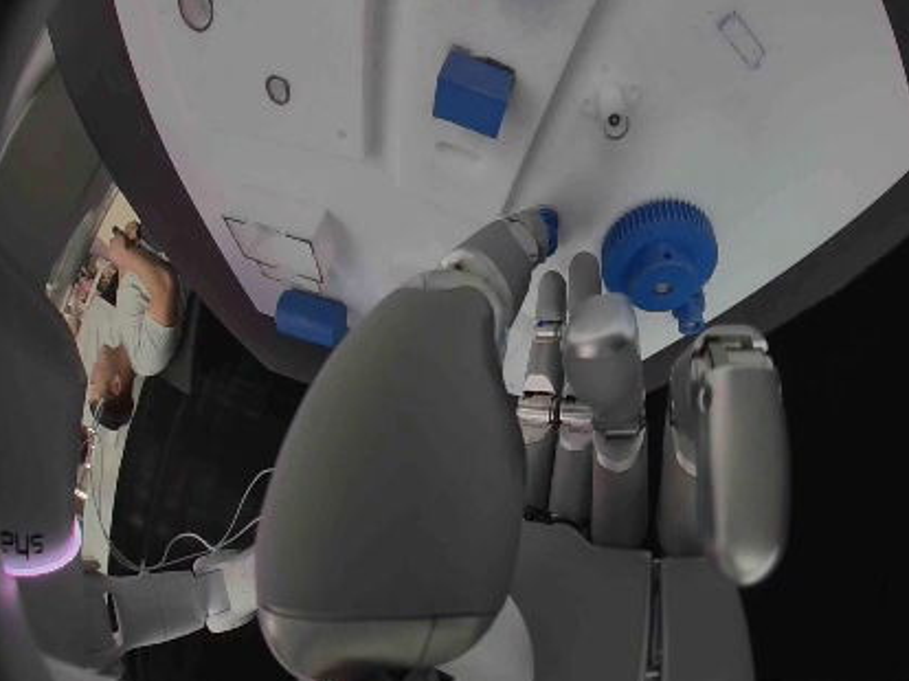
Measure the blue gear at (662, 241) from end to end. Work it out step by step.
Real size ≈ 4.6 cm
Edges: (647, 308), (672, 201)
Size in pixels = √((672 - 647)² + (308 - 201)²) = 110 px
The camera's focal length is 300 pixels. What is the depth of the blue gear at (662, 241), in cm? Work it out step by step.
Depth = focal length × real size / size in pixels = 300 × 4.6 / 110 = 12.5 cm
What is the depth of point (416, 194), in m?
0.130
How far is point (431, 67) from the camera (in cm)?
8.3
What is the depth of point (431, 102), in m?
0.094
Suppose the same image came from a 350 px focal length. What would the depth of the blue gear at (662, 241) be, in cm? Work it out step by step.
Depth = focal length × real size / size in pixels = 350 × 4.6 / 110 = 14.6 cm
